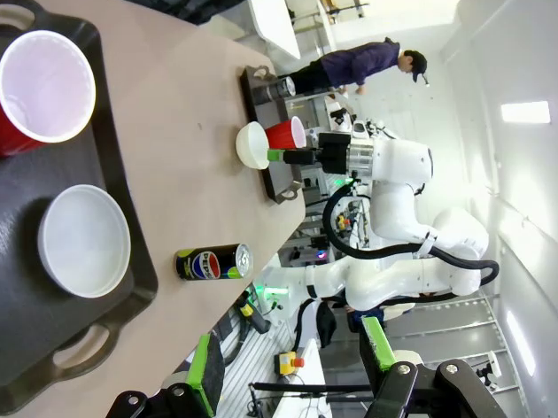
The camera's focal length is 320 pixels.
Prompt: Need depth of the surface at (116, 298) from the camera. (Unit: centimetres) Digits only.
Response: 39

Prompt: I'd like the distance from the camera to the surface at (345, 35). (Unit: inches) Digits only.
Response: 157

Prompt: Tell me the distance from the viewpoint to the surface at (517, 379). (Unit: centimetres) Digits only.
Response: 265

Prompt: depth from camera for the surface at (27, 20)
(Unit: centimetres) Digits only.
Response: 25

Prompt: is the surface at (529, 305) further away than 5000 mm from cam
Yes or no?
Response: no

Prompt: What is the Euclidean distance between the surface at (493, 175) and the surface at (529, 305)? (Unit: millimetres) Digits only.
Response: 1670

